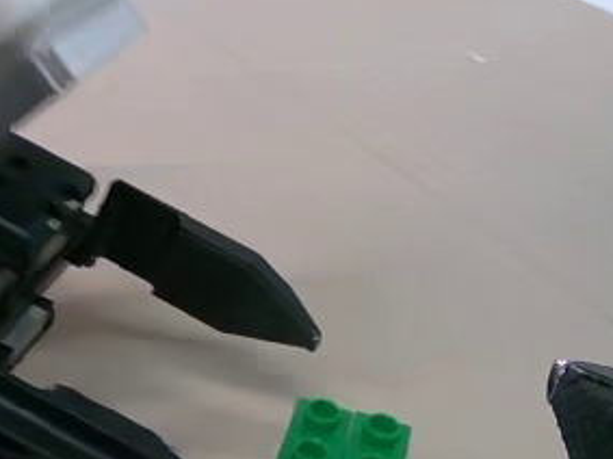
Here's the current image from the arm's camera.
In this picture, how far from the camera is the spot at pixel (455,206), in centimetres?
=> 41.4 centimetres
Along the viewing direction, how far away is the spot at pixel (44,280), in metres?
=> 0.231 metres
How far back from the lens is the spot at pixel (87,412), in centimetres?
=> 18.8 centimetres
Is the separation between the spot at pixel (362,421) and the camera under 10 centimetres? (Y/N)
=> N
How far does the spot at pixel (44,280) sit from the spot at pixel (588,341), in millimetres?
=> 207 millimetres
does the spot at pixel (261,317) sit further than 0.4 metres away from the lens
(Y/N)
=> N
